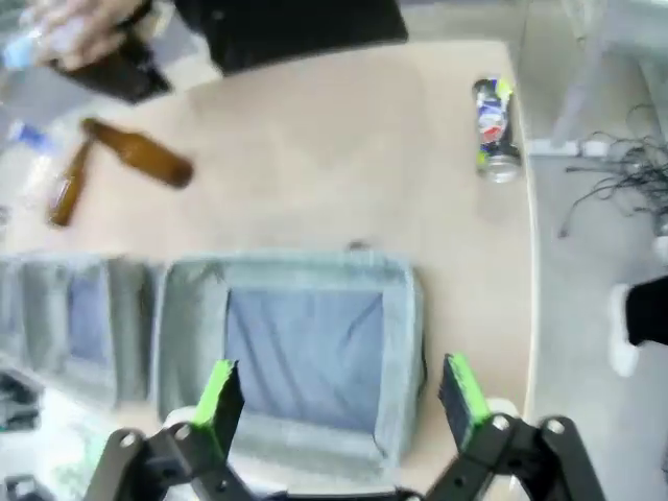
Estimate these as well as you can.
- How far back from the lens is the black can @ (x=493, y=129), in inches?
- 13.9 in
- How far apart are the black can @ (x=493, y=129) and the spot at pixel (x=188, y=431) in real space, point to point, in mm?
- 379 mm
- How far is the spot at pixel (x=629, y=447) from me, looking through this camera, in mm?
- 870 mm
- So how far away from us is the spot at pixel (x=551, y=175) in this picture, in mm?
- 1154 mm
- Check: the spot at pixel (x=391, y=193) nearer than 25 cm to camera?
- nope
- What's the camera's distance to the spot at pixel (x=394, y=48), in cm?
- 46.4 cm
